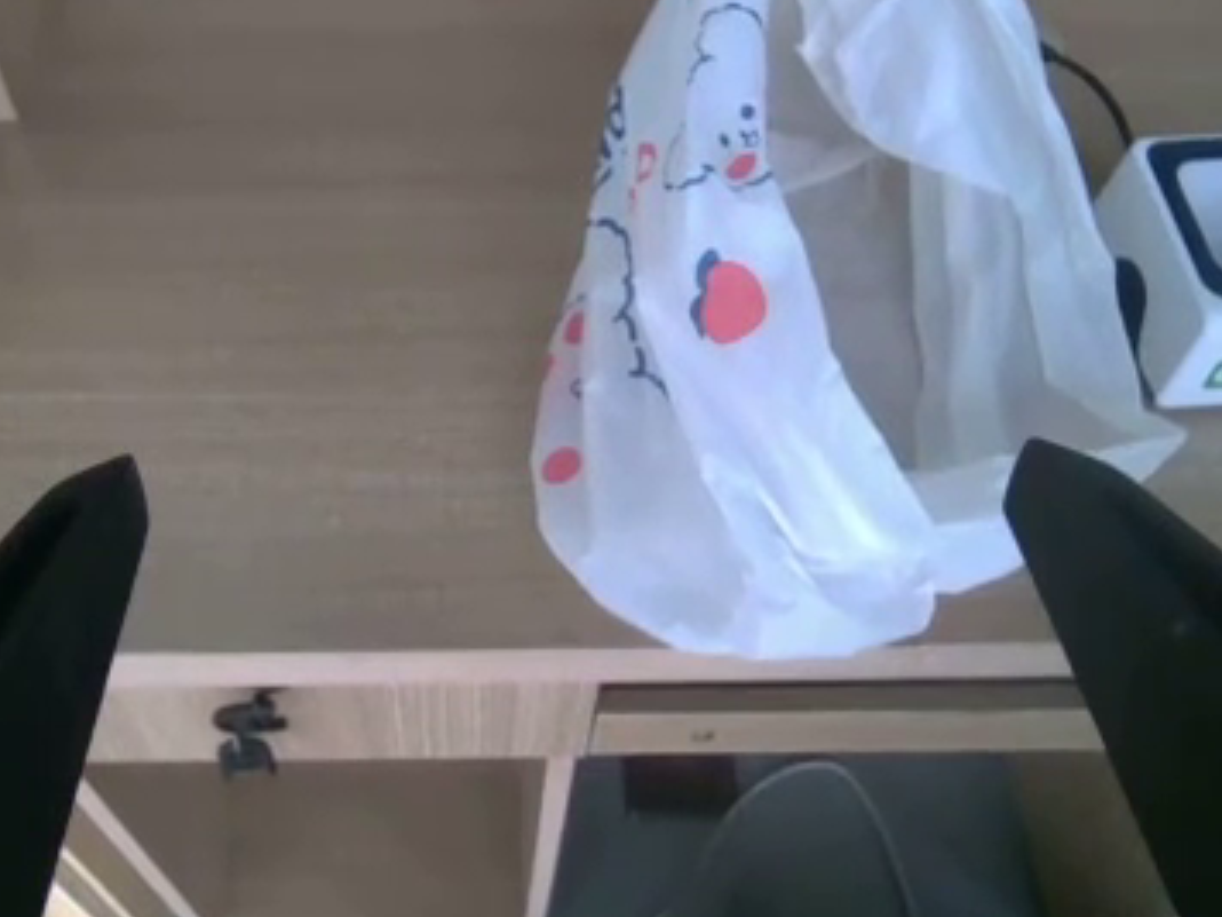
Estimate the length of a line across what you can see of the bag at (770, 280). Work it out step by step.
True span ≈ 23.8 cm
Edges: (552, 359), (1081, 168)
Span in the image = √((1081 - 552)² + (359 - 168)²) = 562 px
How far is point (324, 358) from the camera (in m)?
0.533
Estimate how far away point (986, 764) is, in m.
1.177
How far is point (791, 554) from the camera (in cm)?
38.5
